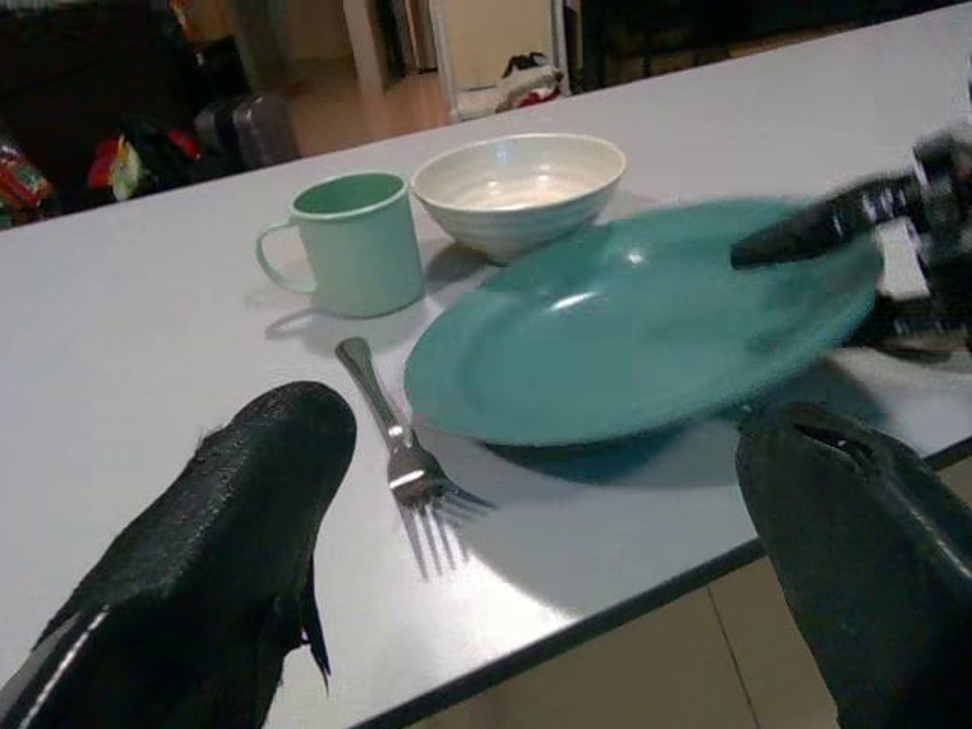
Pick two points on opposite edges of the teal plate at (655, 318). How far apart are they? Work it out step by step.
True span ≈ 22.0 cm
Edge pixels: (409, 394), (876, 250)
Span in pixels = √((876 − 409)² + (394 − 250)²) = 489 px
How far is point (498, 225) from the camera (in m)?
0.382
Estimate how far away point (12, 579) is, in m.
0.269
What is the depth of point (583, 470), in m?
0.271
